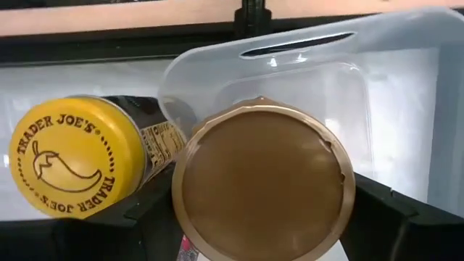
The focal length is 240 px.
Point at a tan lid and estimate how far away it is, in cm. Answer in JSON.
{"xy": [263, 180], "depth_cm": 7.8}
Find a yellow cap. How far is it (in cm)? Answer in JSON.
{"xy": [72, 156], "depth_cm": 8.7}
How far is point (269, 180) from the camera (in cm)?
7.8
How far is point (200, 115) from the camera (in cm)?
19.2
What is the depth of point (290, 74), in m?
0.185
